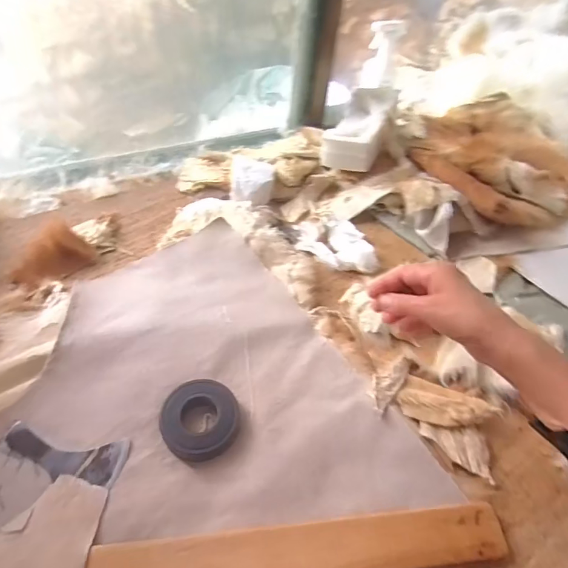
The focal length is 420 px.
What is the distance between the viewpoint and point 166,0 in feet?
5.606

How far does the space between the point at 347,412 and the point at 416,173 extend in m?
0.476

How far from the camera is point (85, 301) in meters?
0.542

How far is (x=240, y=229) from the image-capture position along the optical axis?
2.139 feet

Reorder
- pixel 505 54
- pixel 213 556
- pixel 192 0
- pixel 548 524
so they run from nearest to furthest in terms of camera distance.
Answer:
pixel 213 556 < pixel 548 524 < pixel 505 54 < pixel 192 0

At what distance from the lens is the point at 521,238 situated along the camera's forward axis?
700mm

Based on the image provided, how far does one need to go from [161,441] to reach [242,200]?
0.398 meters

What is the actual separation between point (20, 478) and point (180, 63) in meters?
1.861

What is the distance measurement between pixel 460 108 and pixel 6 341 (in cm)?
88.2

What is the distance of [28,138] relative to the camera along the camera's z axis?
5.393 ft

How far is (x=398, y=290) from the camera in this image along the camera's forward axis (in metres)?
0.418

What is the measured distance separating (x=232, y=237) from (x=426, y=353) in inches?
13.04

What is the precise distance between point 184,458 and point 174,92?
1.830 metres

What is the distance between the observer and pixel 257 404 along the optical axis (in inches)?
19.49

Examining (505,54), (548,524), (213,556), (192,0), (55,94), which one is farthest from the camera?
(192,0)

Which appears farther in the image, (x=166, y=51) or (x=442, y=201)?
(x=166, y=51)

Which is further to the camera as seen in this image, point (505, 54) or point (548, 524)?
point (505, 54)

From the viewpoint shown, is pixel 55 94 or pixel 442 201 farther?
pixel 55 94

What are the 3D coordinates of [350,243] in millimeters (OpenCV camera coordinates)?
(109, -67, 682)

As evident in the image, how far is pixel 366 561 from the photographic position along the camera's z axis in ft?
1.308

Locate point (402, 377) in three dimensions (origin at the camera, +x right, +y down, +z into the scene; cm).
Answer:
(15.3, 12.0, 53.4)

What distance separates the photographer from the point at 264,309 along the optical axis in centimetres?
58.1

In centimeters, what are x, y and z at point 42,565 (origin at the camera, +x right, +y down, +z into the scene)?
(-21.2, 24.6, 36.4)
